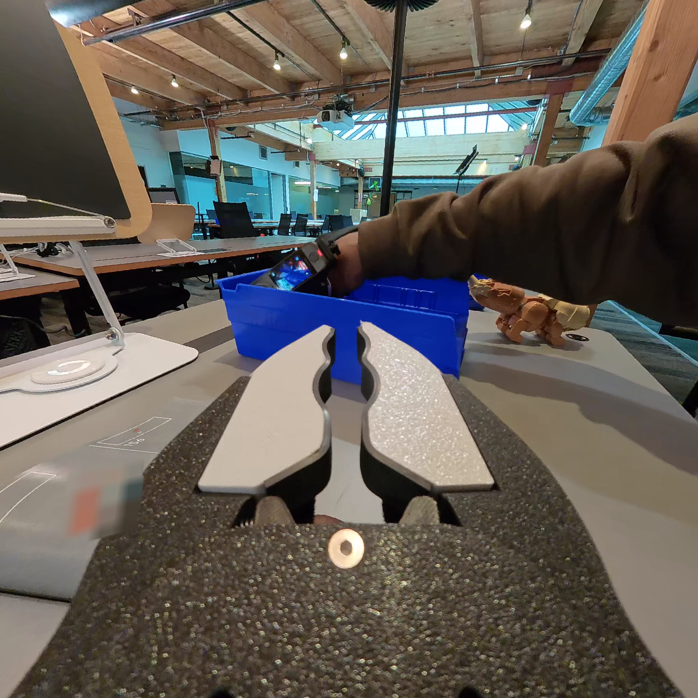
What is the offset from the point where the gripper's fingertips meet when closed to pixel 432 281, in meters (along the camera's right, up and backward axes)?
(0.131, 0.097, -0.316)

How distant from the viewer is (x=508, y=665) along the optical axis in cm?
3.8

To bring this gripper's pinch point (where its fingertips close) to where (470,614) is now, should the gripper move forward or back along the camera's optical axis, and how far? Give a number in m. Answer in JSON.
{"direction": "back", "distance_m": 0.102}

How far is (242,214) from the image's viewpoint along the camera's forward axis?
3.081 meters

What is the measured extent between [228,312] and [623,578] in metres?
0.410

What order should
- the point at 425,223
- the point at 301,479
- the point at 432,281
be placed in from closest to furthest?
the point at 301,479
the point at 425,223
the point at 432,281

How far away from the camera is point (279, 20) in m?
3.941

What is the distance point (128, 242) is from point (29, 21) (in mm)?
2215

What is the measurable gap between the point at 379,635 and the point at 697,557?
267 mm

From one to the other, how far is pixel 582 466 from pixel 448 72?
635.5 centimetres

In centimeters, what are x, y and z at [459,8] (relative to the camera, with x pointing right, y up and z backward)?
(138.7, 428.0, -368.1)

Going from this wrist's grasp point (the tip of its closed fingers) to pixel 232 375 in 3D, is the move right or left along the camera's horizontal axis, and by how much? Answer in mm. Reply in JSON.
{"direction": "left", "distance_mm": 140}

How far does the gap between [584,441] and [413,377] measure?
0.908 ft

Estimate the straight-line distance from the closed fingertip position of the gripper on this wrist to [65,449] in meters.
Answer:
0.263

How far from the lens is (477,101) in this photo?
16.341 ft

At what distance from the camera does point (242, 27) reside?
4217 mm

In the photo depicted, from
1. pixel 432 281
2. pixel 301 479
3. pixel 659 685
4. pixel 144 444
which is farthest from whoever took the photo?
pixel 432 281

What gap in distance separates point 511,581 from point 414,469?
0.082ft

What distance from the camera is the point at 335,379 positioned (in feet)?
1.167

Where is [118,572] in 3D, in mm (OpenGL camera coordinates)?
(-39, -38, -50)

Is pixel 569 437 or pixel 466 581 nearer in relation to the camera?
pixel 466 581

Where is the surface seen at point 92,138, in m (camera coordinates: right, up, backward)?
(-0.312, 0.256, -0.356)

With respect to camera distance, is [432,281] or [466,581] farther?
[432,281]

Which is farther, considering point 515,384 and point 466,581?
point 515,384

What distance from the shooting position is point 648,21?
1141 mm

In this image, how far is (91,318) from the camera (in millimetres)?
2489

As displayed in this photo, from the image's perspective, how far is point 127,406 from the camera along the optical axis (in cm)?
29.0
